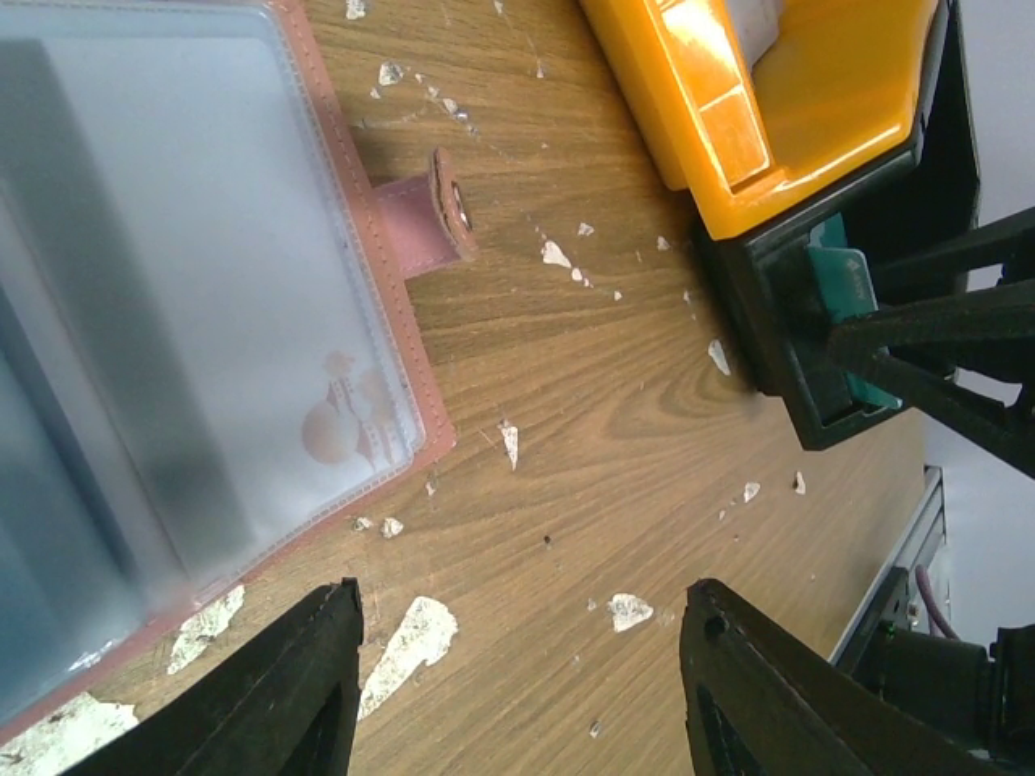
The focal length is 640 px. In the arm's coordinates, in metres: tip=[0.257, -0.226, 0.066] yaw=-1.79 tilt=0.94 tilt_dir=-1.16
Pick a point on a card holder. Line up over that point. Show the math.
Card holder: at (214, 354)
Where the gripper would land: (316, 567)
Gap right in the picture ~ -0.026 m
Gap up in the picture ~ 0.042 m
Picture right, in the arm's axes = (cos(yaw), sin(yaw)) = (cos(-1.79), sin(-1.79)) = (-0.217, -0.976)
Picture up, in the arm's axes = (-sin(yaw), cos(yaw)) = (0.976, -0.217)
Move = gap right * picture right + gap up * picture up = -0.026 * (-0.217, -0.976) + 0.042 * (0.976, -0.217) = (0.047, 0.016) m
Target = tip + move = (0.257, -0.226) + (0.047, 0.016) = (0.304, -0.210) m
Distance to move = sqrt(0.047**2 + 0.016**2) = 0.050 m
Lined up already (within 0.02 m)? 0.050 >= 0.02, so no
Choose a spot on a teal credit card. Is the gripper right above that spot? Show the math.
Teal credit card: at (838, 265)
Where the gripper would land: (316, 567)
Gap right in the picture ~ 0.173 m
Gap up in the picture ~ 0.086 m
Picture right, in the arm's axes = (cos(yaw), sin(yaw)) = (cos(-1.79), sin(-1.79)) = (-0.217, -0.976)
Picture up, in the arm's axes = (-sin(yaw), cos(yaw)) = (0.976, -0.217)
Move = gap right * picture right + gap up * picture up = 0.173 * (-0.217, -0.976) + 0.086 * (0.976, -0.217) = (0.046, -0.188) m
Target = tip + move = (0.257, -0.226) + (0.046, -0.188) = (0.303, -0.414) m
Distance to move = sqrt(0.046**2 + (-0.188)**2) = 0.194 m
Lined up (within 0.02 m)? 0.194 >= 0.02, so no
